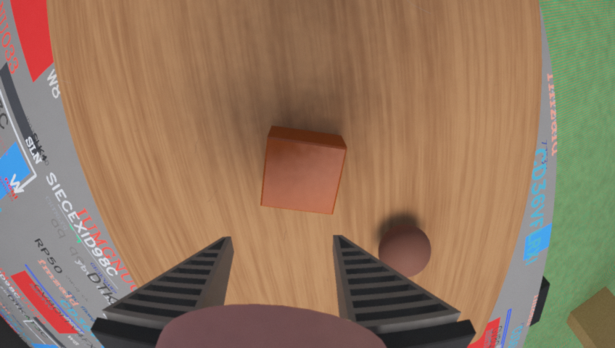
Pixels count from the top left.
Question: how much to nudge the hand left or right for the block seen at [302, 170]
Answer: My estimate is 0.8 centimeters to the right.

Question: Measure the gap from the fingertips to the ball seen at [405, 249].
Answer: About 10.8 centimeters straight-line.

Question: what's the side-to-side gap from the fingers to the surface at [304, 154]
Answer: Best guess: 0.9 centimeters to the right.

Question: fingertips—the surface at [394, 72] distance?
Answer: approx 12.9 centimeters

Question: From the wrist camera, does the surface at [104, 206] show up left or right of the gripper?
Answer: Left for the surface at [104, 206].

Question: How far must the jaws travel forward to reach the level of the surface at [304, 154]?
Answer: About 6.4 centimeters along the axis.

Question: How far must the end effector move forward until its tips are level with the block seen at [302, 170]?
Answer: 6.3 centimeters from the fingertips.

